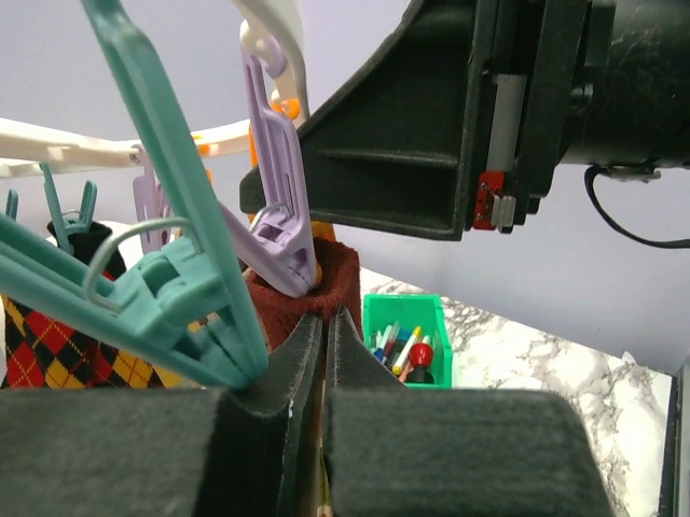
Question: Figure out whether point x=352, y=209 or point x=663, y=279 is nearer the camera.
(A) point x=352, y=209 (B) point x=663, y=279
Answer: A

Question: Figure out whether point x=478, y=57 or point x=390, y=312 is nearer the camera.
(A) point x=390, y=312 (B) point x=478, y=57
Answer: B

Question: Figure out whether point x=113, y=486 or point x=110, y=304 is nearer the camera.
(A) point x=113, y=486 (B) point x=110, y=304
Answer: A

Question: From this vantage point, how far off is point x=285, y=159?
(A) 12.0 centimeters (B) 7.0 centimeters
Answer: A

